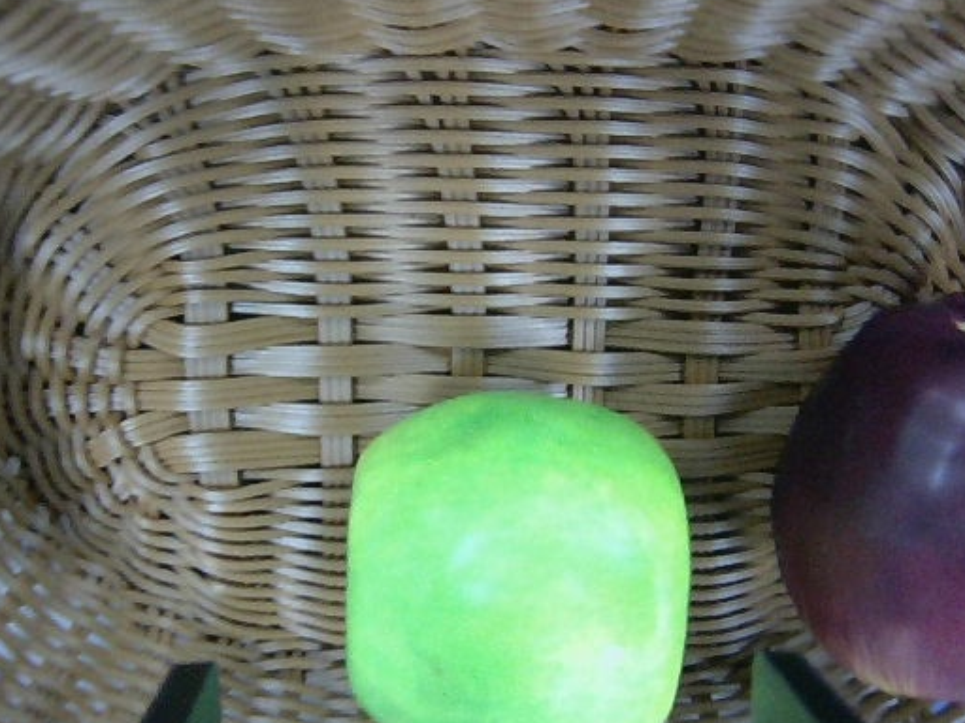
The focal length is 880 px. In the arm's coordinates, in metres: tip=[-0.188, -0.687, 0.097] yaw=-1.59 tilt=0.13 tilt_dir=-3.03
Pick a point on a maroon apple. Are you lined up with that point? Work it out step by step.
Maroon apple: pixel (896, 473)
Going straight down, the gripper lands at: (478, 656)
Gap right in the image ≈ 0.089 m
Gap up in the image ≈ 0.027 m
Image right, in the arm's axes = (cos(yaw), sin(yaw)) = (cos(-1.59), sin(-1.59)) = (-0.019, -1.000)
Image up, in the arm's axes = (-sin(yaw), cos(yaw)) = (1.000, -0.019)
Move = gap right * image right + gap up * image up = 0.089 * (-0.019, -1.000) + 0.027 * (1.000, -0.019) = (0.025, -0.090) m
New position = tip + move = (-0.188, -0.687) + (0.025, -0.090) = (-0.163, -0.777) m
Distance to move = sqrt(0.025^2 + (-0.090)^2) = 0.093 m
Lined up (within 0.02 m)? 0.093 >= 0.02, so no
